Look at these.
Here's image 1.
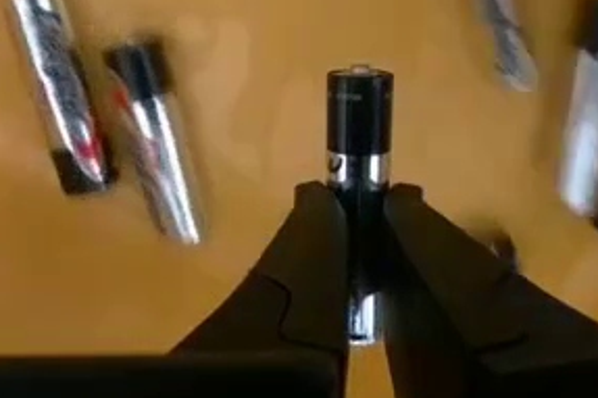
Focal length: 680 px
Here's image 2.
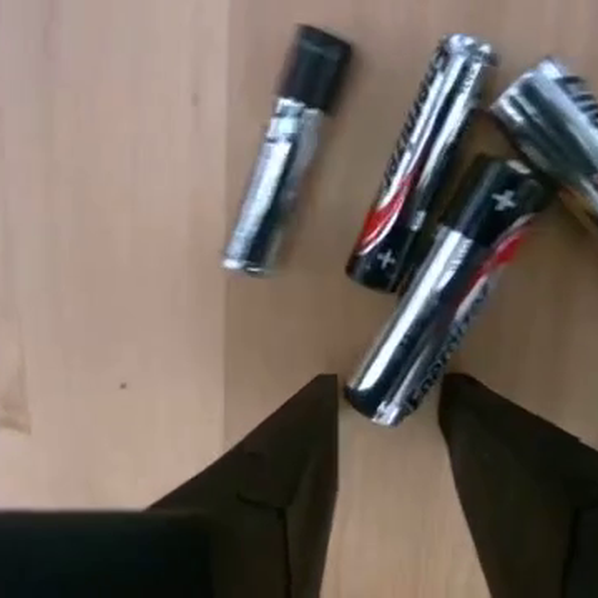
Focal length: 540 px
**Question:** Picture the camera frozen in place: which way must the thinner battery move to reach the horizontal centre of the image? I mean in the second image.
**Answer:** left

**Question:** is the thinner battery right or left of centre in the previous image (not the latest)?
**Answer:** left

